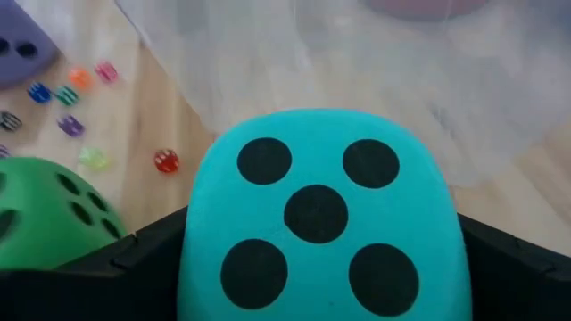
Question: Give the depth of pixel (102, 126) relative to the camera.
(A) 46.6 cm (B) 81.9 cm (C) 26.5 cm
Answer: (C) 26.5 cm

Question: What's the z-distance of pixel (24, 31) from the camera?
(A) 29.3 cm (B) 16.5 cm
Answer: (A) 29.3 cm

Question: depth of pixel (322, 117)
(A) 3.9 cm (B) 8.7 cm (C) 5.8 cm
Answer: (B) 8.7 cm

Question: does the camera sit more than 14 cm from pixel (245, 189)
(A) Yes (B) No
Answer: (B) No

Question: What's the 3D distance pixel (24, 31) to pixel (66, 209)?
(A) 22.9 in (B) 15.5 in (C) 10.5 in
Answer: (C) 10.5 in

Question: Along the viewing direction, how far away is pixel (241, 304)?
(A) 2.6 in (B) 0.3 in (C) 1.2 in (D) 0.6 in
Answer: (A) 2.6 in

